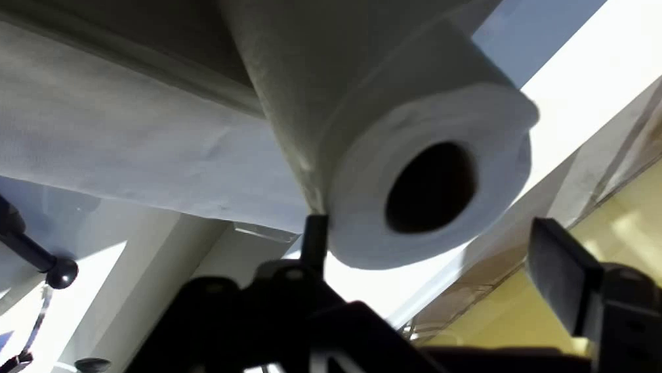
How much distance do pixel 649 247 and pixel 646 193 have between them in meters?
0.359

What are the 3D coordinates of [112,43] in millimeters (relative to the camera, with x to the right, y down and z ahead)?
(-87, -57, 193)

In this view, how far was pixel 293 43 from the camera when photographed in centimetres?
17.6

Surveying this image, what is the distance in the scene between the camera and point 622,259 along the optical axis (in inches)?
125.89

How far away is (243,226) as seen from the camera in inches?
12.87

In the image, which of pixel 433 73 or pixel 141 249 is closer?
pixel 433 73

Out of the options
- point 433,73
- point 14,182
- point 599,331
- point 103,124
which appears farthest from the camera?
point 14,182

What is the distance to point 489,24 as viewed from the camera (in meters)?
0.369

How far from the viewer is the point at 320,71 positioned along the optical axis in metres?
0.167

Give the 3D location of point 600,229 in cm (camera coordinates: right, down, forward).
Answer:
(189.1, 30.2, 333.8)

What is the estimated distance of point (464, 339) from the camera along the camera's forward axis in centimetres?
409.7

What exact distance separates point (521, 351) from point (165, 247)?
549mm

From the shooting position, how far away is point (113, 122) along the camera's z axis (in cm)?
21.5

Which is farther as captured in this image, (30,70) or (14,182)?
(14,182)

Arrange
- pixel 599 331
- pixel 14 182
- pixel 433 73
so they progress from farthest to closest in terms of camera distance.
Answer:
1. pixel 14 182
2. pixel 433 73
3. pixel 599 331

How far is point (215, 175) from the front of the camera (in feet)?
0.861

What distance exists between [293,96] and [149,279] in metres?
0.521

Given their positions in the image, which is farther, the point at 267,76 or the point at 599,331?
the point at 267,76

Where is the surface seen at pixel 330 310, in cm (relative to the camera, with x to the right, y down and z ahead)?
(0.0, 2.5, 9.7)

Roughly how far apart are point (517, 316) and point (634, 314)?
4.089 m

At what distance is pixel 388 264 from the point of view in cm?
19.8

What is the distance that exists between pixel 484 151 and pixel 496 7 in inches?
9.19
